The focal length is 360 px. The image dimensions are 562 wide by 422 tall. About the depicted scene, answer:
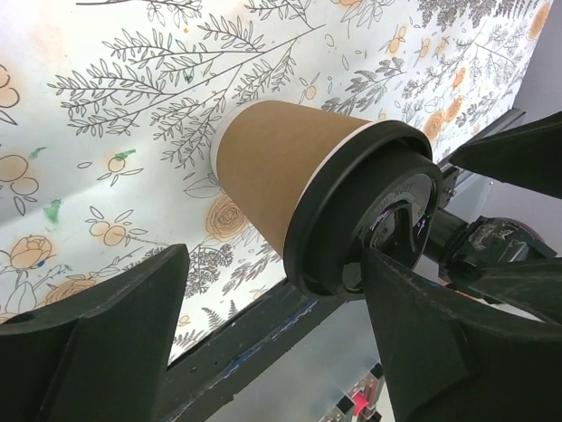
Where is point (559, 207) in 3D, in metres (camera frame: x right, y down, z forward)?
(0.471, -0.005, 0.599)

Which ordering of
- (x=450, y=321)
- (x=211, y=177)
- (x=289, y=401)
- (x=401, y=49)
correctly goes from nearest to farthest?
(x=450, y=321)
(x=211, y=177)
(x=401, y=49)
(x=289, y=401)

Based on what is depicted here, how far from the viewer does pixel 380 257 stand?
0.127m

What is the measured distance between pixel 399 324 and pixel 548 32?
0.584 meters

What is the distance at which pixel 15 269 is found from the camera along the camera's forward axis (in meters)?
0.165

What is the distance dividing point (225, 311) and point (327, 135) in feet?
0.657

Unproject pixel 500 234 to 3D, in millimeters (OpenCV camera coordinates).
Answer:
(235, 25, 380)

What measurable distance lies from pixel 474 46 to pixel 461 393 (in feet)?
1.272

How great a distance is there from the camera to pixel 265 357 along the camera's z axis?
1.277 ft

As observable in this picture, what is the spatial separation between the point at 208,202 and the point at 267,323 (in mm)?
183

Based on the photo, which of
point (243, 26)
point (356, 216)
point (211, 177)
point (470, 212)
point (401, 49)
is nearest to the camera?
point (356, 216)

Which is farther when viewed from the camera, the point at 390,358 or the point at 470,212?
the point at 470,212

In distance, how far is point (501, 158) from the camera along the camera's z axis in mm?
182

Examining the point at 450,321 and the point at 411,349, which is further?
the point at 411,349

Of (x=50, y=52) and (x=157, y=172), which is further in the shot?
(x=157, y=172)

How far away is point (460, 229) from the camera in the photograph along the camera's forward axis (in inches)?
16.43

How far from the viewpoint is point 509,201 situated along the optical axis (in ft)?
2.166

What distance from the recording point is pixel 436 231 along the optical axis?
1.392 ft

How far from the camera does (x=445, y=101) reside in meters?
0.377

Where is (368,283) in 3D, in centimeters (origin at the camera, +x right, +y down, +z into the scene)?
(3.4, 2.8, 13.7)

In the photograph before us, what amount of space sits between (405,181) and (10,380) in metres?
0.131

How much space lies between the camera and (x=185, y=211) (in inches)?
8.53

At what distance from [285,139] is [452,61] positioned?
0.273 m
